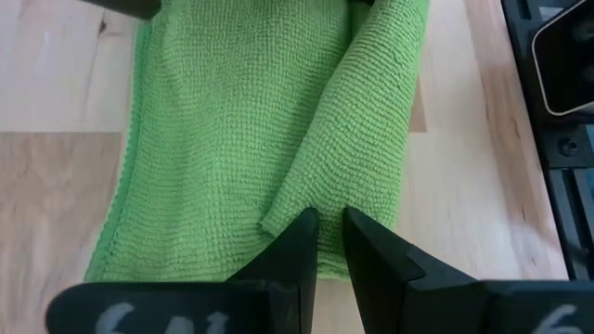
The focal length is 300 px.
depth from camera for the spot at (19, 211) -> about 10.7 centimeters
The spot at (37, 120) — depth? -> about 11.5 centimeters
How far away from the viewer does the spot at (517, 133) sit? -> about 14.0 centimeters
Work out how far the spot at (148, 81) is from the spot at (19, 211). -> about 6.6 centimeters
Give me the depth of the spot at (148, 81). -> about 12.1 centimeters
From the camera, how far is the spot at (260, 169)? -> about 11.3 centimeters
